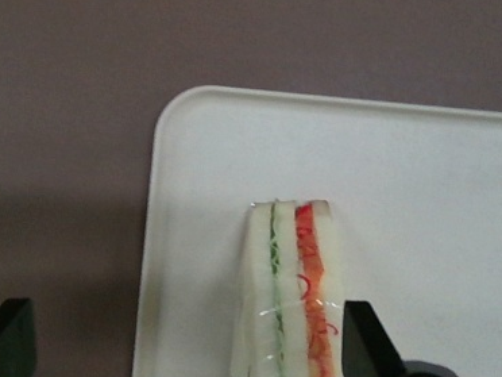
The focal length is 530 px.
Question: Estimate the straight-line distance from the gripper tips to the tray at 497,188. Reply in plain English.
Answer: The distance separating the tray at 497,188 from the fingertips is 24.9 cm.

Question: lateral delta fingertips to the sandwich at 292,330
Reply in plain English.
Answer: The side offset from the fingertips to the sandwich at 292,330 works out to 4.4 cm to the right.

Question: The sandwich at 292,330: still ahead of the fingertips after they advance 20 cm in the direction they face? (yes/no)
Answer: no

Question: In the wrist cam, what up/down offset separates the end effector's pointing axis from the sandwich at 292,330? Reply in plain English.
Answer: The vertical component of the sandwich at 292,330's offset from the gripper axis, in the wrist image, is 6.3 cm down.

